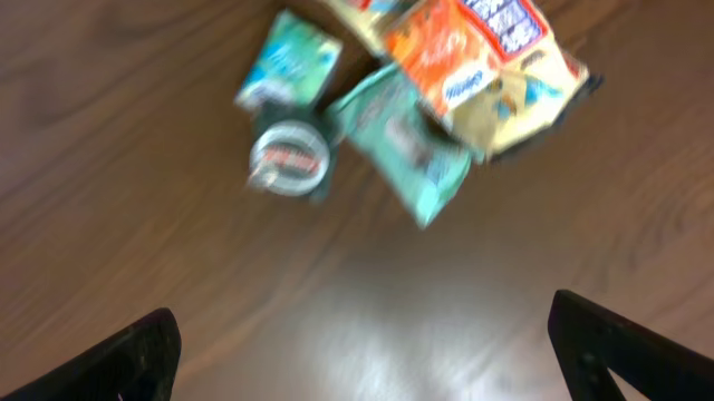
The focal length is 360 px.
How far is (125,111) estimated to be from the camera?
0.305 m

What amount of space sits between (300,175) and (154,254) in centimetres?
15.5

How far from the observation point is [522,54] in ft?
0.836

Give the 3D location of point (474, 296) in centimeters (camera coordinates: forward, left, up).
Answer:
(33.1, -11.1, -9.0)

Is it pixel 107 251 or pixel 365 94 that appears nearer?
pixel 365 94

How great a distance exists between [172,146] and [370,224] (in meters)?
0.184

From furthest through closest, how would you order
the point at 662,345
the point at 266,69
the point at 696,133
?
the point at 696,133
the point at 266,69
the point at 662,345

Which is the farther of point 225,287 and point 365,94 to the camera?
point 225,287

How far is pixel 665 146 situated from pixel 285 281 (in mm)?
360

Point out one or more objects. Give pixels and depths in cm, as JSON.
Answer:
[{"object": "orange snack packet", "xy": [446, 56], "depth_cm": 25.3}, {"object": "round tin", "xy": [288, 162], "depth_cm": 28.1}, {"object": "smaller teal packet", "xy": [288, 58], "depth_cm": 27.4}]

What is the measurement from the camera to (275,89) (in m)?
0.277

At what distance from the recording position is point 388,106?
0.275m

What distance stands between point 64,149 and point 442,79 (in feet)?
1.046

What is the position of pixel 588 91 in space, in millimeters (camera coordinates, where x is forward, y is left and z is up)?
(312, -204, 93)

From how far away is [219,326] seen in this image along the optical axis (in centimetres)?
33.0

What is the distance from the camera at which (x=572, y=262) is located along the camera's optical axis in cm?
32.9

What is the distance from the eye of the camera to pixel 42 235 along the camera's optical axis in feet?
1.037

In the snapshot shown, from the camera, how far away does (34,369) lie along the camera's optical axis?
0.331 metres
